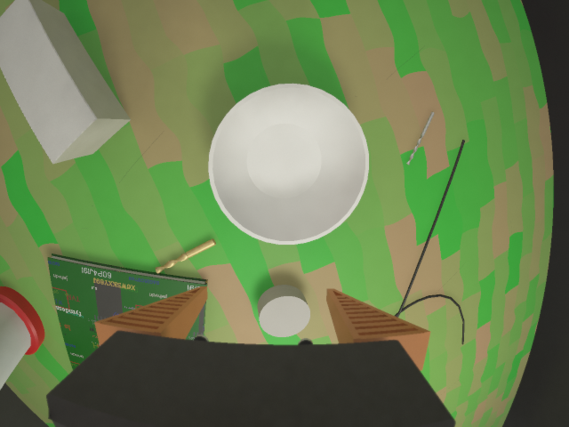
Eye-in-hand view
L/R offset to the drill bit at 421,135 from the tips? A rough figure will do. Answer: The left-right offset of the drill bit at 421,135 with respect to the end effector is 14 cm right.
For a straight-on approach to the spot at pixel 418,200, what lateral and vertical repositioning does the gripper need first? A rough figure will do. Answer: The in-plane displacement between the gripper axis and the spot at pixel 418,200 amounts to 14 cm right and 5 cm up.
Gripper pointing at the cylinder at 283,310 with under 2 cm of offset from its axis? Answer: No.
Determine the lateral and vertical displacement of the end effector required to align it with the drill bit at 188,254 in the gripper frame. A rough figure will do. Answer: The in-plane displacement between the gripper axis and the drill bit at 188,254 amounts to 7 cm left and 0 cm up.
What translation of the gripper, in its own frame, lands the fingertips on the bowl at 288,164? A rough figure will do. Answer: Your fingertips get to the bowl at 288,164 if you move the hand 1 cm right, 8 cm up and 9 cm forward.
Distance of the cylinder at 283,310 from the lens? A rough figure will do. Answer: The z-distance from the camera to the cylinder at 283,310 is 26 cm.
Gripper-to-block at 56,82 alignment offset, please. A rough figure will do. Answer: The alignment correction needed for the block at 56,82 in the tool frame is 14 cm left and 13 cm up.
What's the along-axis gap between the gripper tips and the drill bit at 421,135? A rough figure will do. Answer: The along-axis distance from the fingertips to the drill bit at 421,135 works out to 10 cm.
